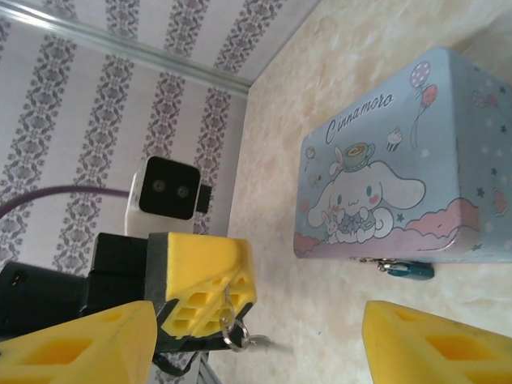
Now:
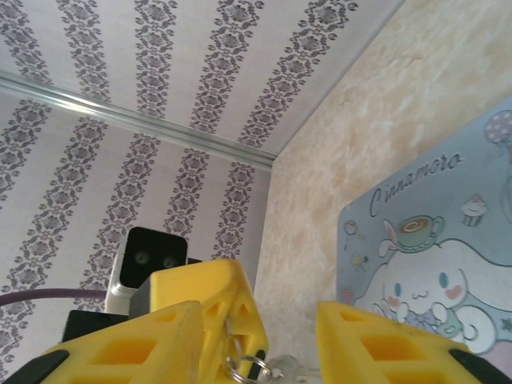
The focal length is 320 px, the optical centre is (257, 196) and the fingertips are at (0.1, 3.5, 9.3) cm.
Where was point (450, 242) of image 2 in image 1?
[376, 163]
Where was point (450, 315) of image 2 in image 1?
[369, 215]
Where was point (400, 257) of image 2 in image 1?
[343, 175]
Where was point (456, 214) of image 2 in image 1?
[383, 142]
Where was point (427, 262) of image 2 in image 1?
[360, 179]
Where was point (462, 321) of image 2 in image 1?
[376, 217]
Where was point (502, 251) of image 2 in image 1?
[405, 169]
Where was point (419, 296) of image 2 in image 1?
[352, 203]
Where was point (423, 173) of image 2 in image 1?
[366, 109]
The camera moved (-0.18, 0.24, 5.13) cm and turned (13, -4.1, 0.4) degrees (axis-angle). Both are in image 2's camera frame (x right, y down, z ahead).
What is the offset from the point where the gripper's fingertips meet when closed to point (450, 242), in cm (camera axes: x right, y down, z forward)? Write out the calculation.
Same point in image 1: (376, 163)
Lens distortion: small
Without the rotation = (376, 163) rotated by (-13, 4.1, -0.4) degrees = (403, 235)
Disparity in x = 403 - 450 = -47 px
Pixels from centre = 403 - 257 = 146 px
Depth = (focal length * move right - pixels from centre * move ahead) / disparity = (320 * (-0.18) - 146 * 5.13) / (-47) = (-57.6 - 748.98) / (-47) = -806.58 / (-47) = 17.2 cm
Right of the camera = (x - centre x) * depth / focal length = (450 - 257) * 17.2 / 320 = 10.4 cm
Down from the camera = (y - centre y) * depth / focal length = (242 - 196) * 17.2 / 320 = 2.5 cm
From the fingertips = (right, down, depth) - fingertips = (10.4, 2.5, 17.2) - (0.1, 3.5, 9.3) = (10.3, -1.0, 7.9) cm
Would closing now pinch that exact spot? no
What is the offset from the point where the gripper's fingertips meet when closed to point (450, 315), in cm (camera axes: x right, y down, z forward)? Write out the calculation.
Same point in image 1: (369, 215)
Lens distortion: small
Without the rotation = (369, 215) rotated by (-13, 4.1, -0.4) degrees = (401, 291)
Disparity in x = 401 - 450 = -49 px
Pixels from centre = 401 - 257 = 144 px
Depth = (focal length * move right - pixels from centre * move ahead) / disparity = (320 * (-0.18) - 144 * 5.13) / (-49) = (-57.6 - 738.72) / (-49) = -796.32 / (-49) = 16.3 cm
Right of the camera ~ 9.9 cm
Down from the camera ~ 6.2 cm
From the fingertips = (right, down, depth) - fingertips = (9.9, 6.2, 16.3) - (0.1, 3.5, 9.3) = (9.8, 2.7, 7.0) cm
Would closing now pinch that exact spot? no
